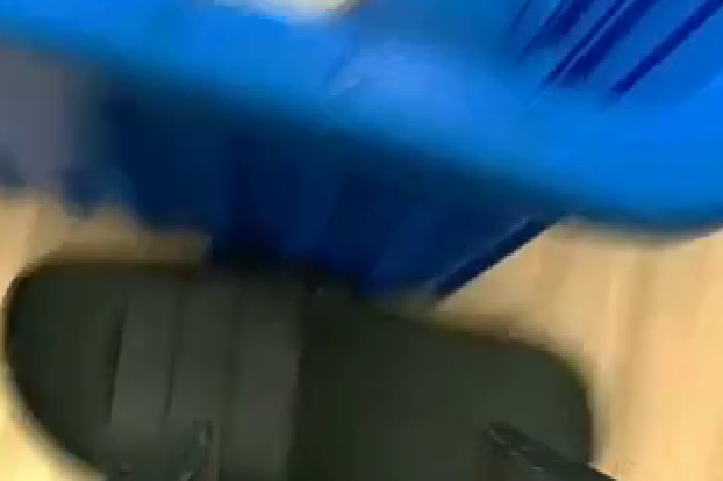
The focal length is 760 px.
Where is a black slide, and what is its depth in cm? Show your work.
Location: (349, 393)
Edge pixels: (6, 357), (590, 426)
Size in the image = sqrt((590 - 6)^2 + (426 - 357)^2) = 588 px
True size ≈ 23.8 cm
Distance from the camera = focal length * true size / size in the image = 760 * 23.8 / 588 = 30.8 cm
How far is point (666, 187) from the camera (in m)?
0.133
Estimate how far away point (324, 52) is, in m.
0.134
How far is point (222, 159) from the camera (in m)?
0.224
